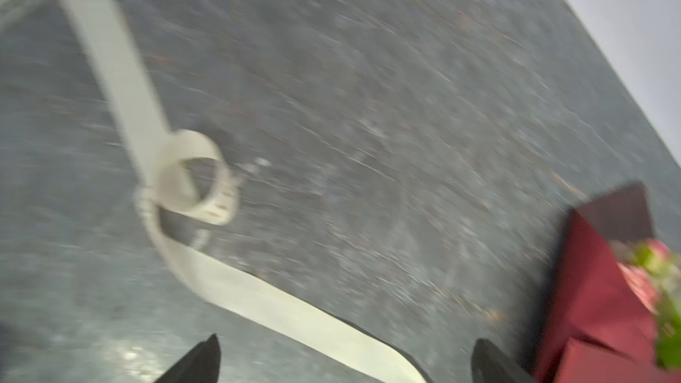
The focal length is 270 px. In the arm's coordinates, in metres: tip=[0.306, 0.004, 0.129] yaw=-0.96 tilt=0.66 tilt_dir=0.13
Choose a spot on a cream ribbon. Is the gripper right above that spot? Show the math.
Cream ribbon: pixel (157, 147)
Where the gripper would land: (282, 293)
Error right in the picture ≈ -0.086 m
Error up in the picture ≈ 0.098 m
Picture right, in the arm's axes = (cos(yaw), sin(yaw)) = (cos(-0.96), sin(-0.96)) = (0.574, -0.819)
Picture up, in the arm's axes = (-sin(yaw), cos(yaw)) = (0.819, 0.574)
Move = error right × picture right + error up × picture up = -0.086 × (0.574, -0.819) + 0.098 × (0.819, 0.574) = (0.031, 0.127) m
Target = tip + move = (0.306, 0.004) + (0.031, 0.127) = (0.337, 0.131) m
Distance to move = √(0.031² + 0.127²) = 0.131 m
Lined up (within 0.02 m)? 0.131 ≥ 0.02, so no
